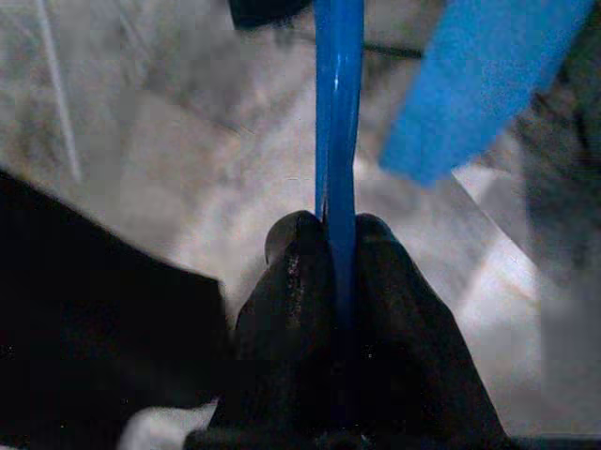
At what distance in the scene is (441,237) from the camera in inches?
30.93

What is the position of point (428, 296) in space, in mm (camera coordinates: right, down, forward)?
(22, 13, 66)

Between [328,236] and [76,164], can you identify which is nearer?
[328,236]

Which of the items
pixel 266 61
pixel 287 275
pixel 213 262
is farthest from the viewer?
pixel 266 61

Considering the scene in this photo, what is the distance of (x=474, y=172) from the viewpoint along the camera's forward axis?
34.34 inches

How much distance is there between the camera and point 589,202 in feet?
2.773

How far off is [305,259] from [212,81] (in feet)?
3.453

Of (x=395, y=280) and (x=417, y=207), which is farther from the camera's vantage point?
(x=417, y=207)

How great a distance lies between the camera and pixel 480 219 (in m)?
0.809

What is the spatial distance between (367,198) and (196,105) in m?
0.502

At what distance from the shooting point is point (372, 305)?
65 millimetres

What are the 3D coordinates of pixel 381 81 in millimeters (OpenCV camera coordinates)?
(218, -374, 1010)

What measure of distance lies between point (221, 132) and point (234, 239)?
0.295m

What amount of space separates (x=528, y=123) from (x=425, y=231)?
1.438ft

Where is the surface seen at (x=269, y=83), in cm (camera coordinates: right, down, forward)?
(-8.2, -36.7, 101.4)

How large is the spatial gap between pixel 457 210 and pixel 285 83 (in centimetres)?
54.6

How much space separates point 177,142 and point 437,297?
934 millimetres

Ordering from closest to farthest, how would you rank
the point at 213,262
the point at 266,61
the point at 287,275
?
the point at 287,275, the point at 213,262, the point at 266,61

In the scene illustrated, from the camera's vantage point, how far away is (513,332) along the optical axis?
0.697 meters

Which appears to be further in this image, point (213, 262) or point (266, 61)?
point (266, 61)

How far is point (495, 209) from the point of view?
0.824m

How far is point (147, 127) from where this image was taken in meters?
0.943

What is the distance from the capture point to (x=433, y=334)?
60 millimetres
